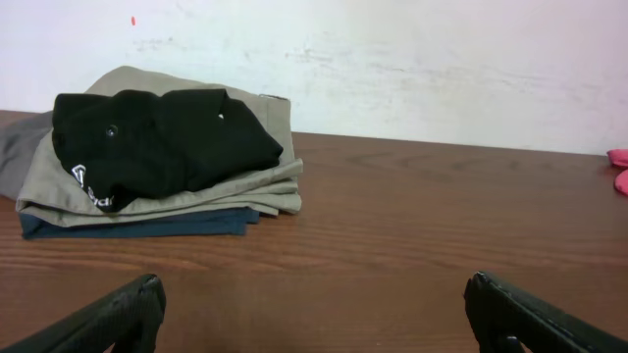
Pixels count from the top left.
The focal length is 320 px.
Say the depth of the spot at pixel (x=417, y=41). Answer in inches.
21.8 inches.

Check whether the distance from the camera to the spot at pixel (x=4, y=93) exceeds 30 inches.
No.

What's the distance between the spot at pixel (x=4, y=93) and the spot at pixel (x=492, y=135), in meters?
0.905 meters.

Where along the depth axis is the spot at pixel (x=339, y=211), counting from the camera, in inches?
16.5 inches.

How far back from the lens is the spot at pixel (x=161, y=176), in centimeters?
31.7 centimeters.

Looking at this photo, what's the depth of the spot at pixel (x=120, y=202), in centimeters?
31.4 centimeters.

